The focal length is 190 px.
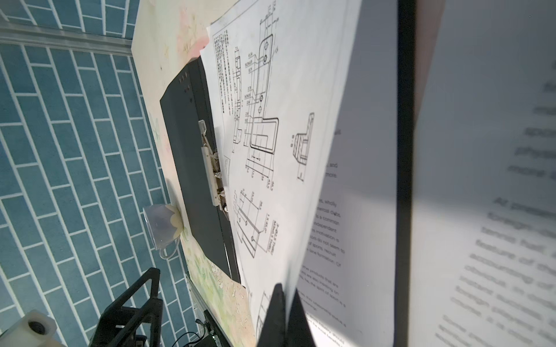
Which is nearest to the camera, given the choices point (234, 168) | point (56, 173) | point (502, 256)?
point (502, 256)

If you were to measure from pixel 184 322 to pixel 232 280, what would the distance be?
0.64 m

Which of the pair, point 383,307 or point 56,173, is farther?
point 56,173

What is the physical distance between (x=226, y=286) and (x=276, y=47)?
1.300ft

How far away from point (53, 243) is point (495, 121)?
84.5 cm

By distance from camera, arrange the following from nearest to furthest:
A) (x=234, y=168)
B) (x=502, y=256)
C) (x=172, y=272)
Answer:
(x=502, y=256), (x=234, y=168), (x=172, y=272)

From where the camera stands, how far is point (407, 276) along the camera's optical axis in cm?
10.9

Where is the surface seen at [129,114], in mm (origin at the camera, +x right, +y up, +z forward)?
(-471, 192, 602)

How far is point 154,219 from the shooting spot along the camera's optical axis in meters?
0.51

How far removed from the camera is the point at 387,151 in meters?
0.10

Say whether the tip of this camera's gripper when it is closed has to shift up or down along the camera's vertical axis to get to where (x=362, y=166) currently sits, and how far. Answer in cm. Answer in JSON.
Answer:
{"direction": "up", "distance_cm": 5.8}

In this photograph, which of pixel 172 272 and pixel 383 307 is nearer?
pixel 383 307

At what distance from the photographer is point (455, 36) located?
2.92 inches

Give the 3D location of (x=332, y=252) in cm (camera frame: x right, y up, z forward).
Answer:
(3.8, -5.0, 14.6)

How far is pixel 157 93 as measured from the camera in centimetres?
44.5

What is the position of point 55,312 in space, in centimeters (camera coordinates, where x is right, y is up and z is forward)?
(-62.5, -33.8, 53.6)

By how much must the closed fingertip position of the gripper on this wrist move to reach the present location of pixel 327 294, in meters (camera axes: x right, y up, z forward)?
(0.038, -0.037, 0.067)

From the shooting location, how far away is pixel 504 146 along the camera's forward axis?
0.07 meters

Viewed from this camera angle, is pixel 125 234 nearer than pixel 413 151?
No

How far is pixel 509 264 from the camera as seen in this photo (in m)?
0.08

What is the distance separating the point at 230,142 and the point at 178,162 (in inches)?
10.37

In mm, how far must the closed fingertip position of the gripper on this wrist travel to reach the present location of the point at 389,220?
69

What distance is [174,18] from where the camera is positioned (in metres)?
0.27

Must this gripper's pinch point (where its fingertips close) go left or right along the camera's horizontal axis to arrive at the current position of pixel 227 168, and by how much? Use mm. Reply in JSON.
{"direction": "left", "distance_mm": 64}

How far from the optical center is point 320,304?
17.1cm

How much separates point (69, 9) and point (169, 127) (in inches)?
13.28

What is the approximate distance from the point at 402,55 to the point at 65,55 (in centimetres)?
78.8
